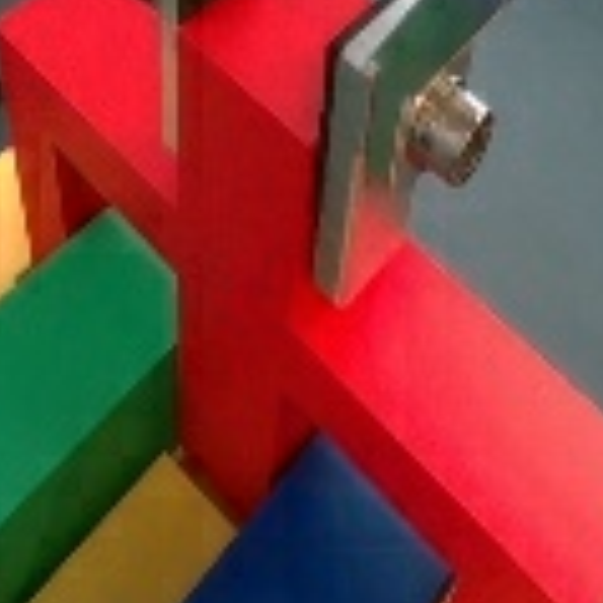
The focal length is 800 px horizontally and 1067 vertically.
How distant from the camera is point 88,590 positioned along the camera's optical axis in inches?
7.11

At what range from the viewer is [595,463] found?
0.455ft

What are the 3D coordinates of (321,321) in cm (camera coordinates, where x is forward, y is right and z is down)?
(14.2, 0.3, 0.3)

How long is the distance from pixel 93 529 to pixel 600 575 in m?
0.121

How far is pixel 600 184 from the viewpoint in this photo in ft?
1.239

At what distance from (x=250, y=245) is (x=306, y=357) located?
0.018 m

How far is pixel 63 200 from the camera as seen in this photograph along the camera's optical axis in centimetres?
20.2

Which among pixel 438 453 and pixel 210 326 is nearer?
pixel 438 453

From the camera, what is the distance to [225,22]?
127 mm

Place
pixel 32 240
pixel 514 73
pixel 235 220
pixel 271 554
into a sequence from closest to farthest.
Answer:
pixel 235 220
pixel 271 554
pixel 32 240
pixel 514 73

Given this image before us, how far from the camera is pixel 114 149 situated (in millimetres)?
162

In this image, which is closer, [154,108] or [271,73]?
[271,73]

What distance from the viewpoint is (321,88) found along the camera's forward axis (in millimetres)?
122

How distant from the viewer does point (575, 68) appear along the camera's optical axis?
425 millimetres

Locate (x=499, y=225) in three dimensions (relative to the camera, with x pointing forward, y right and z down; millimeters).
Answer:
(354, 85, -24)

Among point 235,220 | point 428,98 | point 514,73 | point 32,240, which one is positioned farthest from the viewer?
point 514,73

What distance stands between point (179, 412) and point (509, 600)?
9.5cm

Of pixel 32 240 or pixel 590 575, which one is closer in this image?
pixel 590 575

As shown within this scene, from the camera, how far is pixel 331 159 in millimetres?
115

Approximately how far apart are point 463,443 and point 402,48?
2.07 inches

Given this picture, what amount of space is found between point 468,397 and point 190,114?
6.0cm

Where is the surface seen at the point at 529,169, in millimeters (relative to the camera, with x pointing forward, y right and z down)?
(376, 104, -45)

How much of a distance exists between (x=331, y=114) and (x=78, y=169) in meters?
0.091
